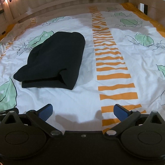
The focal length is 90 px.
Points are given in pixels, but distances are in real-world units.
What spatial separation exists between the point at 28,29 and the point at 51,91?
3.324ft

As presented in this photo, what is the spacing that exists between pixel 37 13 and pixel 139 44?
140.3 cm

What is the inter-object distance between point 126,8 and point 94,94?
43.18 inches

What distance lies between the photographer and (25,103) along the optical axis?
24.3cm

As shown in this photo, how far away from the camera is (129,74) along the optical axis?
243mm

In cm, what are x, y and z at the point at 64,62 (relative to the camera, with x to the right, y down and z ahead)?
(-4.4, -5.1, 23.0)

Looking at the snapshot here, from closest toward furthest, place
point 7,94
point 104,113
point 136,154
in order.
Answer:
1. point 136,154
2. point 104,113
3. point 7,94

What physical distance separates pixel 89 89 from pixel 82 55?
12.6 centimetres

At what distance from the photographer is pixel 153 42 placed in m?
0.323

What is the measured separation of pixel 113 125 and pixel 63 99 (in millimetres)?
136

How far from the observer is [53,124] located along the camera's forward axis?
19.5cm

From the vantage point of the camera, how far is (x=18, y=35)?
31.10 inches

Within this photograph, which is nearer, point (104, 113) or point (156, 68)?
point (104, 113)

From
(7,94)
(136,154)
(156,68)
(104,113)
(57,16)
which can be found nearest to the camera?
(136,154)

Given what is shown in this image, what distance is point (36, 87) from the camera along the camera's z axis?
0.894 feet

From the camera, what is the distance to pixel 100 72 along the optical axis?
26.5 centimetres

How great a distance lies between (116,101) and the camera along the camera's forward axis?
8.07 inches

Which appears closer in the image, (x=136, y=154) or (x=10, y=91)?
(x=136, y=154)

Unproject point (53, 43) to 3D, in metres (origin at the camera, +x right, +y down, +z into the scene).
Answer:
(-0.107, -0.141, 0.313)

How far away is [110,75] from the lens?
0.254 meters

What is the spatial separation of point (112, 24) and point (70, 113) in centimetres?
56.9

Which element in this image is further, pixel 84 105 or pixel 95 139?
pixel 84 105

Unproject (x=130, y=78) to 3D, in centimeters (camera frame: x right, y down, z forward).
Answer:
(13.1, -1.2, 23.6)
